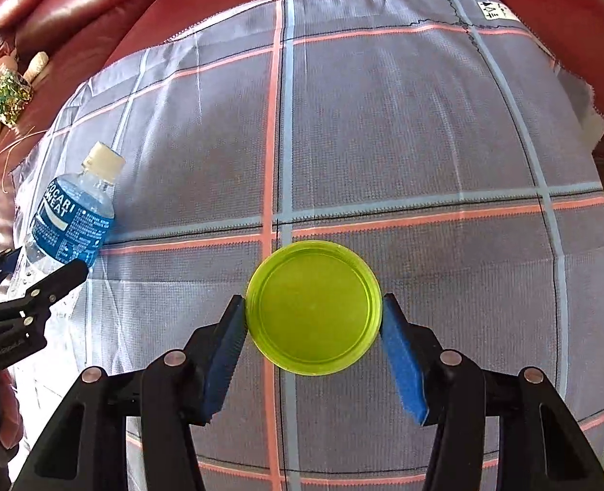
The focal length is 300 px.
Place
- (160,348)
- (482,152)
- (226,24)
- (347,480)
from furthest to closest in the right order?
(226,24), (160,348), (482,152), (347,480)

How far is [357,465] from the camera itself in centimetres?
13.0

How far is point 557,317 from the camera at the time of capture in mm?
118

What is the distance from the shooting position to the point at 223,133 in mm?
197

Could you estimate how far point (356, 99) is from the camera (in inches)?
7.01

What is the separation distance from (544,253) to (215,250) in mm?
198

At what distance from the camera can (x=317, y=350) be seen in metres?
0.112

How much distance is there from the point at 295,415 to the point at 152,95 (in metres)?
0.290

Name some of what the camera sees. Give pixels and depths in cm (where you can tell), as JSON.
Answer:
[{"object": "cloth", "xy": [414, 134], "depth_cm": 16.3}, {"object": "glitter bag", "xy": [10, 96]}, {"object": "round lime-green plastic lid", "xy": [314, 306], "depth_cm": 11.6}]

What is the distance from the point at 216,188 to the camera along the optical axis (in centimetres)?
18.8

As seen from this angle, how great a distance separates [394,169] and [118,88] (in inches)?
12.31

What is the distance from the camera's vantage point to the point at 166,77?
23.4 centimetres

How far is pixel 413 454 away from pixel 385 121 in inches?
7.83

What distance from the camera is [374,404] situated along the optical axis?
13.6 cm

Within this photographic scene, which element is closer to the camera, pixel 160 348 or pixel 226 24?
pixel 160 348

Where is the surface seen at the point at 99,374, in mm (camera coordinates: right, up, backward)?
(-58, -37, -64)

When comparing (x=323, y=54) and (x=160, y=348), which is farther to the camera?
(x=323, y=54)

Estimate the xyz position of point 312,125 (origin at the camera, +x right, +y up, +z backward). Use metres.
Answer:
(0.007, 0.078, -0.181)
